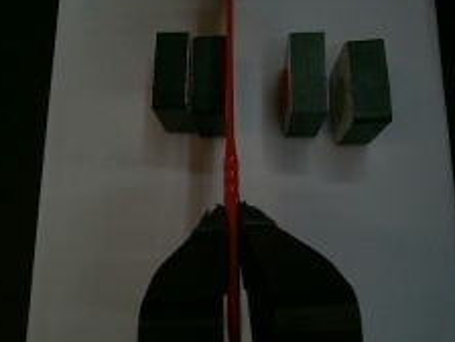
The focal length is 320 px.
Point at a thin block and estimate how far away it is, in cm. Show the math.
Location: (171, 88)
Edges: (153, 83), (188, 81)
Apparent size = √((188 − 153)² + (83 − 81)²) = 35 px
Actual size ≈ 1.8 cm
Distance from the camera = focal length × actual size ÷ apparent size = 320 × 1.8 ÷ 35 = 16.5 cm
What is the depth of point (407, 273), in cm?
16.8
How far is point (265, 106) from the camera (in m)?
0.189
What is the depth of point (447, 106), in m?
0.179
